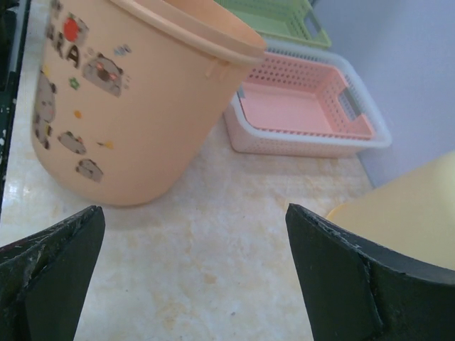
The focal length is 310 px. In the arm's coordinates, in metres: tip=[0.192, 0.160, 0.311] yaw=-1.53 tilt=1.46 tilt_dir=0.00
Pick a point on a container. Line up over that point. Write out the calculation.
Container: at (128, 106)
Spot straight below the gripper: (112, 311)
Gap right in the image ≈ -0.035 m (measured parallel to the ground, though from here the point appears right of the landing spot)
Gap up in the image ≈ 0.153 m
Image right, in the arm's axes = (cos(yaw), sin(yaw)) = (cos(-1.53), sin(-1.53)) = (0.041, -0.999)
Image up, in the arm's axes = (-sin(yaw), cos(yaw)) = (0.999, 0.041)
Move = gap right × image right + gap up × image up = -0.035 × (0.041, -0.999) + 0.153 × (0.999, 0.041) = (0.151, 0.041) m
Target = tip + move = (0.192, 0.160) + (0.151, 0.041) = (0.343, 0.201) m
Distance to move = √(0.151² + 0.041²) = 0.156 m
Lined up already (within 0.02 m)? 0.156 ≥ 0.02, so no
